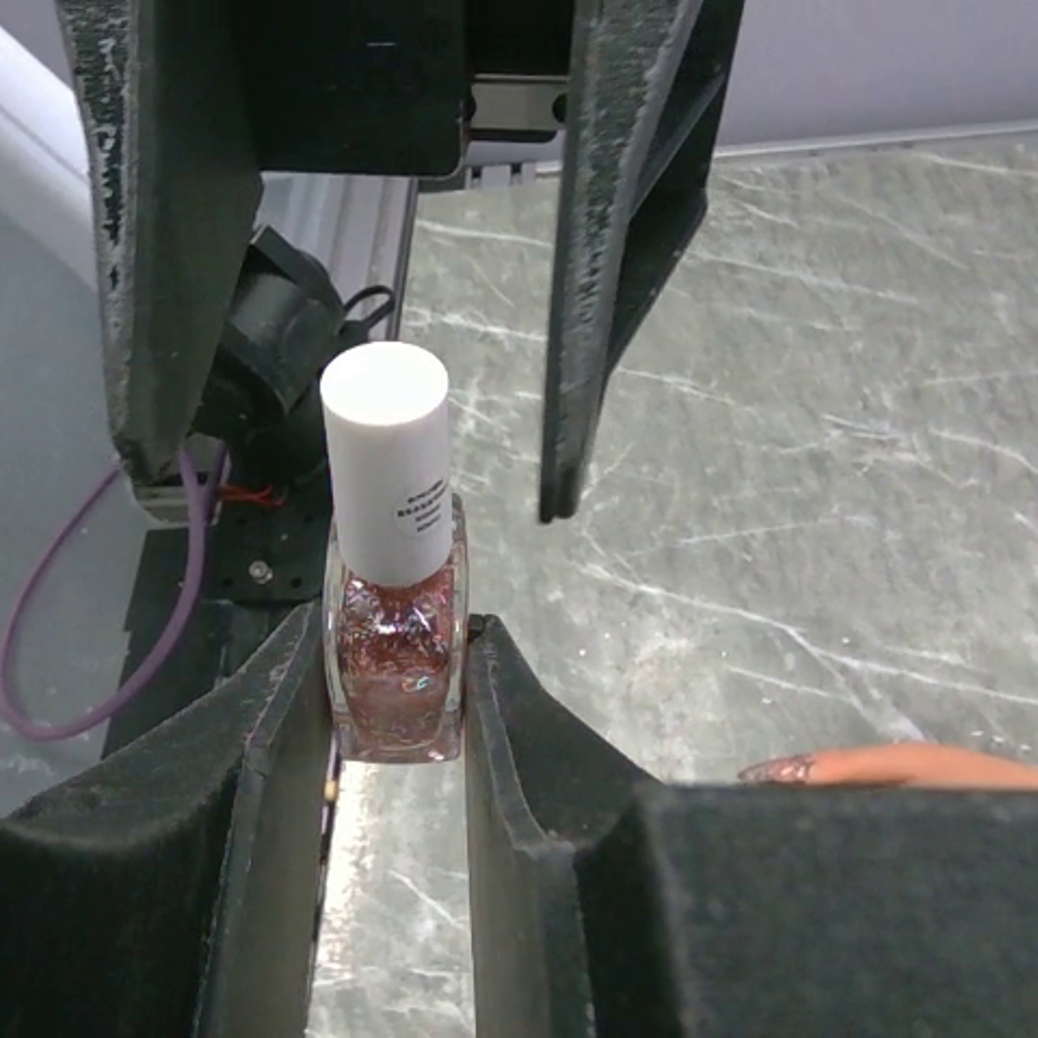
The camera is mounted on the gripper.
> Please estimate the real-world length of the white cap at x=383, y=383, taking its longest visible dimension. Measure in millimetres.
Somewhere around 32 mm.
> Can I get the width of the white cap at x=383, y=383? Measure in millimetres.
15 mm
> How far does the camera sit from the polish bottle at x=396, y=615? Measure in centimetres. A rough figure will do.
Close to 13 cm.
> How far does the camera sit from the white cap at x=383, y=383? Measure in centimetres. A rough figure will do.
Around 11 cm.
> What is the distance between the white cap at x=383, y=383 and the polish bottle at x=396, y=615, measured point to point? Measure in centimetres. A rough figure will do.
Best guess: 3 cm.
